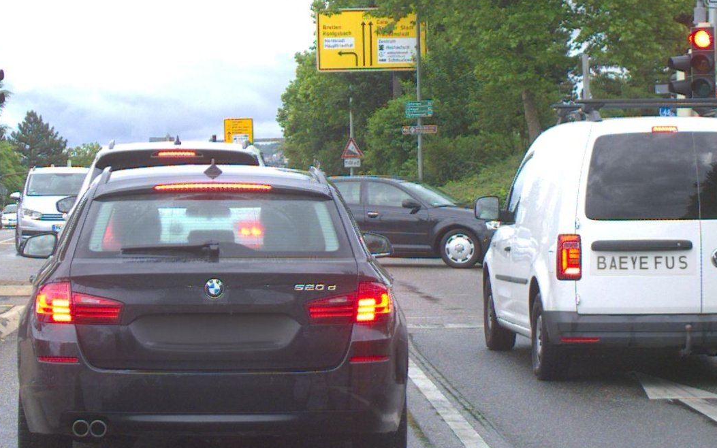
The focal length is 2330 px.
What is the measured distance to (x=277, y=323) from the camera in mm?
10260

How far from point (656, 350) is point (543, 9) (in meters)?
45.8

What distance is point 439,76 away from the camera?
65971 millimetres

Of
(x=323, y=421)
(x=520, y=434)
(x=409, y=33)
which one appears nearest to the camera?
(x=323, y=421)

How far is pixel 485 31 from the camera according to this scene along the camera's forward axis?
6092 cm

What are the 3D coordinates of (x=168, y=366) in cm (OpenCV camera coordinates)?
(-83, 62, 1018)

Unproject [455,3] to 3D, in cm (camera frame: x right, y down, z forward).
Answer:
(265, -601, 6405)

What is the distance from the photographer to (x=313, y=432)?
33.3ft

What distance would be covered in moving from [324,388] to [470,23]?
5211cm

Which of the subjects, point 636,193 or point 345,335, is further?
point 636,193

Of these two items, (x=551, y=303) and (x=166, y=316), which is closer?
(x=166, y=316)

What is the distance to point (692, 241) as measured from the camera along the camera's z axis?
15.4 m

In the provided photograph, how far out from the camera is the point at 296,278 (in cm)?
1026

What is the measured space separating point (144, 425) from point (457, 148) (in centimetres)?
5631

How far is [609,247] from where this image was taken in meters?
15.5

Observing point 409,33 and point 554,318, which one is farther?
point 409,33

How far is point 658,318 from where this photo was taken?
50.6ft

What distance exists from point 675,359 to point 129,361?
6.62m

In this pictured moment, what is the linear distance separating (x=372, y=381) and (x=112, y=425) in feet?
3.80

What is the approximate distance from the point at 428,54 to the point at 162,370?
216ft

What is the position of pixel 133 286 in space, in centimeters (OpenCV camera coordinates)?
(-99, 28, 1023)

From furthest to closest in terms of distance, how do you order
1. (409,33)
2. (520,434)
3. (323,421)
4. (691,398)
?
(409,33) → (691,398) → (520,434) → (323,421)

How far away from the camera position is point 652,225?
50.5 feet
